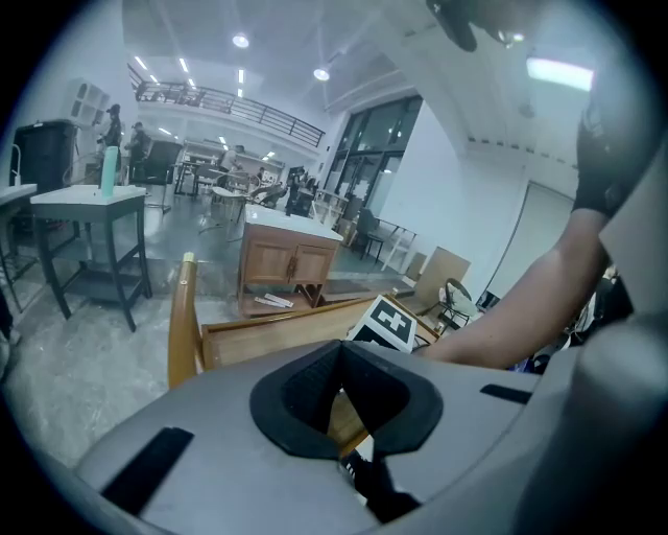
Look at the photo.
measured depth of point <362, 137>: 4112 mm
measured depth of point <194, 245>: 1106 mm
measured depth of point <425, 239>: 2493 mm
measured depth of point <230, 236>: 1521 mm
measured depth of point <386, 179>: 3522 mm
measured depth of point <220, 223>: 1756 mm
